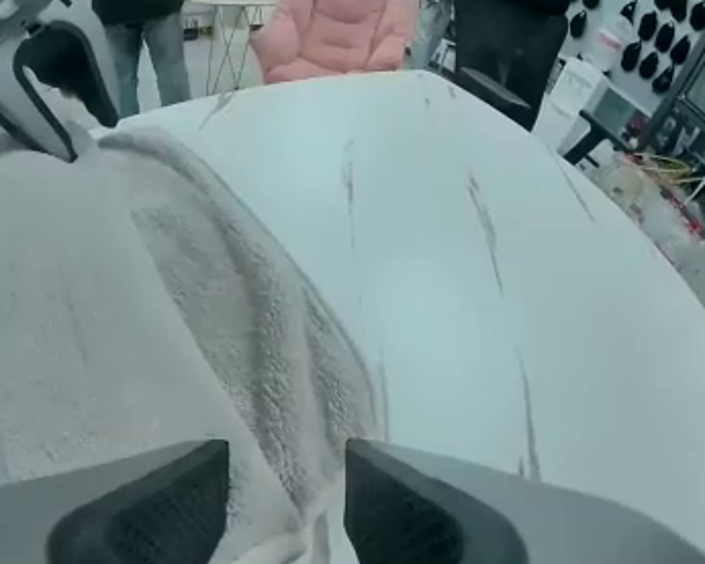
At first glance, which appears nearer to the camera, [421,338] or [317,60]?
[421,338]

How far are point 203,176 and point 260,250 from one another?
82 millimetres

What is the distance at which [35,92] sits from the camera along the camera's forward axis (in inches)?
4.58

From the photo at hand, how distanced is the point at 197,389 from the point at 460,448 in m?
0.13

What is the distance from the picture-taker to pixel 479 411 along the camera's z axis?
159 millimetres

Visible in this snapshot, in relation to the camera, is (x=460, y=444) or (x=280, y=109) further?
(x=280, y=109)

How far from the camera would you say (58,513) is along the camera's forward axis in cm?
3.3

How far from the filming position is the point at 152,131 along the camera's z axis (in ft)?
0.73

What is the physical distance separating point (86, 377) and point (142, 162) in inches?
6.61

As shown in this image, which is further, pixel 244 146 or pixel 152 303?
pixel 244 146

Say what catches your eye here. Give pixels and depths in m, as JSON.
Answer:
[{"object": "towel", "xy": [113, 321], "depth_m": 0.125}]

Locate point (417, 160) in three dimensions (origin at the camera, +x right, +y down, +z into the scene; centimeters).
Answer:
(6.5, -11.6, 29.1)

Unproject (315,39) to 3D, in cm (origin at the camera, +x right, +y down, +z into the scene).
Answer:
(-13.8, -122.8, 133.3)

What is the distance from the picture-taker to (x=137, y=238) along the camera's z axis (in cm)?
15.6

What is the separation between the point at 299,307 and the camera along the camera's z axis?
162 mm

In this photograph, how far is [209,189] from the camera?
0.20 metres

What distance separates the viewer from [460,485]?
0.07 metres

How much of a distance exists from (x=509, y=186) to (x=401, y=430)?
27.8cm
